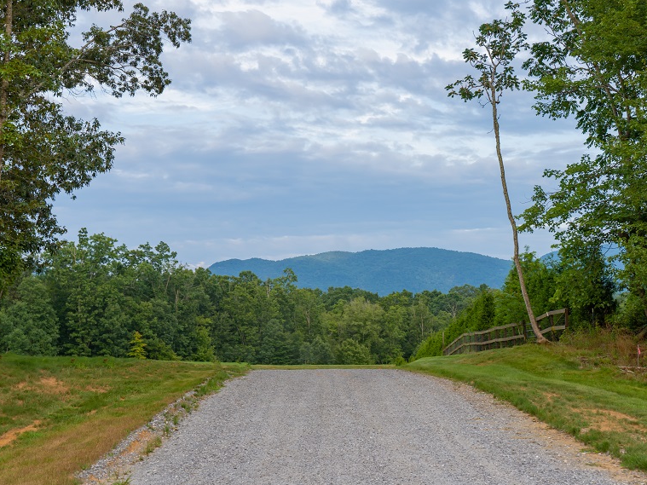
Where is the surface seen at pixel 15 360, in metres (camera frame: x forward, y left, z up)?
(21.25, 11.25, -4.30)

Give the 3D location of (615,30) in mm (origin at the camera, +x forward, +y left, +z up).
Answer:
(21549, -10982, 7971)

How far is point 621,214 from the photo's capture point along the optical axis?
72.0 feet

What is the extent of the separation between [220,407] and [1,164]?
10787 mm

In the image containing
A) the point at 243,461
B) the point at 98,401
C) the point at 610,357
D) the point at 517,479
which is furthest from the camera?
the point at 610,357

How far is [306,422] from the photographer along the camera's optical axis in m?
12.8

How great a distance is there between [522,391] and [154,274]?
226 ft

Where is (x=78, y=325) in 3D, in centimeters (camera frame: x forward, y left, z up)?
(6291, 2651, -896)

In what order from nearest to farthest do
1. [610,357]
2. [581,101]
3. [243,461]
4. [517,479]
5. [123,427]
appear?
[517,479]
[243,461]
[123,427]
[610,357]
[581,101]

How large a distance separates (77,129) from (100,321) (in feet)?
146

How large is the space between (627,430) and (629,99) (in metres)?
15.5

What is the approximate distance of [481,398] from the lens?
15806 mm

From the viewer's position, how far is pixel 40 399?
17.6m

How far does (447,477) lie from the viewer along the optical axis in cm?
831

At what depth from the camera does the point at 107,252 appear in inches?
2758

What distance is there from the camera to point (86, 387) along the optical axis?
19.3 meters

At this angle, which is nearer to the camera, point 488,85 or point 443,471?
point 443,471

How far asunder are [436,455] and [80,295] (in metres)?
61.1

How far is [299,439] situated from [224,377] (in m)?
11.2

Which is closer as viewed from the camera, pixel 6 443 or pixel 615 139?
pixel 6 443

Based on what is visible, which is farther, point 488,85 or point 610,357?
point 488,85

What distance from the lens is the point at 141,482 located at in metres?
8.60

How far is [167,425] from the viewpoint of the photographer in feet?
40.3
